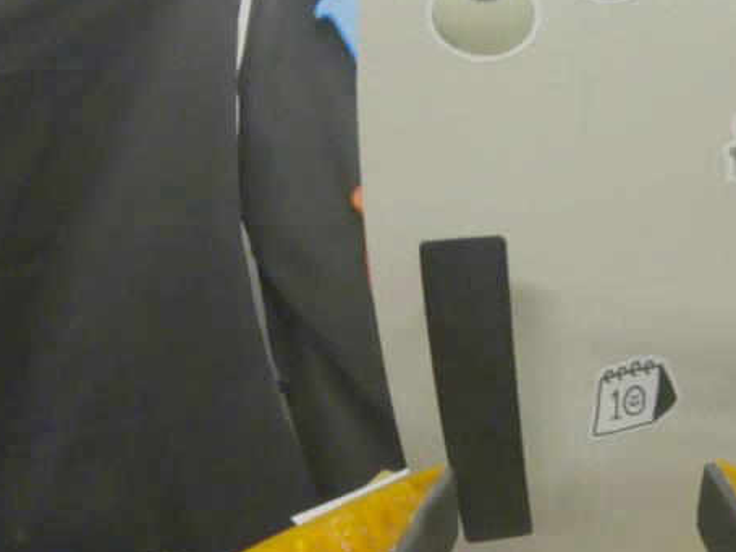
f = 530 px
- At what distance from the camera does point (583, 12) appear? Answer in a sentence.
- In this image, the depth of point (583, 12) is roughly 18.1 cm.
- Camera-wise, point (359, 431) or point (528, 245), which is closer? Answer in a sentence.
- Of point (359, 431) and point (528, 245), nearest the camera position is point (528, 245).
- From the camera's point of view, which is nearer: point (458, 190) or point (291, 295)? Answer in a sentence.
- Comparing point (458, 190) and point (291, 295), the smaller distance from the camera belongs to point (458, 190).
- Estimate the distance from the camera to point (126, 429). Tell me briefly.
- The picture puts point (126, 429) at a depth of 94.9 cm.
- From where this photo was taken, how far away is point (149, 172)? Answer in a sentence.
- Relative to the camera, point (149, 172) sits at a depth of 99.1 cm.
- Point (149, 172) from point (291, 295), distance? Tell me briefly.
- As the crow flies, point (149, 172) to point (291, 295) is 41.0 cm.
